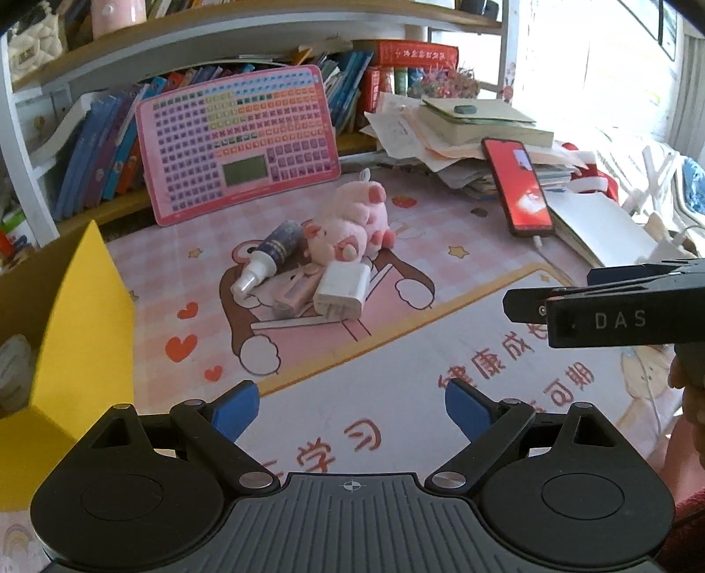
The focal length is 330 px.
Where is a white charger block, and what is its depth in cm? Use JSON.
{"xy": [339, 299], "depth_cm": 28.6}
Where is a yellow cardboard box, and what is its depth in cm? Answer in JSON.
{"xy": [72, 331], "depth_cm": 16.0}
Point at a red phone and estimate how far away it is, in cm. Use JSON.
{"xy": [517, 184], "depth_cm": 39.7}
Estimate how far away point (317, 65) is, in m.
0.479
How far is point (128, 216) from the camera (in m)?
0.469
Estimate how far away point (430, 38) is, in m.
0.664
